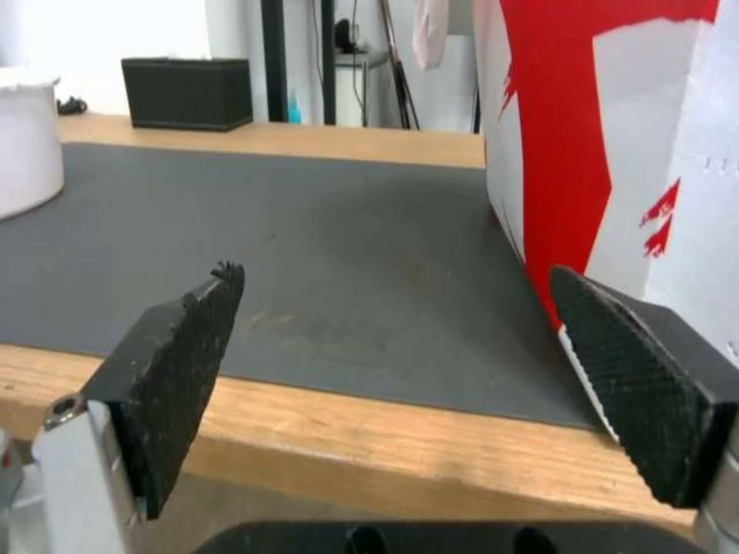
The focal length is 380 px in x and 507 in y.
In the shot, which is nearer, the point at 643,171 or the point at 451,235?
the point at 643,171

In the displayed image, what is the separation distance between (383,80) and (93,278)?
8.949 ft

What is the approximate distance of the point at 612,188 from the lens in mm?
160

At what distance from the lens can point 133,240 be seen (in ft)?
1.132

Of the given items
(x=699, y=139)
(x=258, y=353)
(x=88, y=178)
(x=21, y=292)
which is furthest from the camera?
(x=88, y=178)

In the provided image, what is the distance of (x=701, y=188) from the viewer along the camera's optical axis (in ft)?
0.467

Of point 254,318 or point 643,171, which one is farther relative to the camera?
point 254,318

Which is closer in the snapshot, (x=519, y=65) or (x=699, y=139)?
(x=699, y=139)

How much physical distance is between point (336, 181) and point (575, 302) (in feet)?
1.305

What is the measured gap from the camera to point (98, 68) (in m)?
0.846

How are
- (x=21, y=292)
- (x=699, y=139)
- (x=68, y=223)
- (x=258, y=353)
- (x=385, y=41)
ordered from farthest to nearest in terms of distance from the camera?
1. (x=385, y=41)
2. (x=68, y=223)
3. (x=21, y=292)
4. (x=258, y=353)
5. (x=699, y=139)

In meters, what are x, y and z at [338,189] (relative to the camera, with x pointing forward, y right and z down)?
(0.464, -0.040, -0.080)

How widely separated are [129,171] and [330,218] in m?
0.310

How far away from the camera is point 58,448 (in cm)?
6.4

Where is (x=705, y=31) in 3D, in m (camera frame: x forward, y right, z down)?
(0.127, 0.114, -0.062)

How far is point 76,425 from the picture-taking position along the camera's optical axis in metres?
0.067

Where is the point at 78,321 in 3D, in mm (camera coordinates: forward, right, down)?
(254, -200, 24)

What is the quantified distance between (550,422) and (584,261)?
0.232ft

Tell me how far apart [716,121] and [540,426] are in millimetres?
127

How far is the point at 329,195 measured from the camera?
1.472 feet

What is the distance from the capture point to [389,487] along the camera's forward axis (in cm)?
18.7

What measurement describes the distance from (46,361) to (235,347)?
0.364ft

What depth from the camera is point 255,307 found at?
27.2 cm
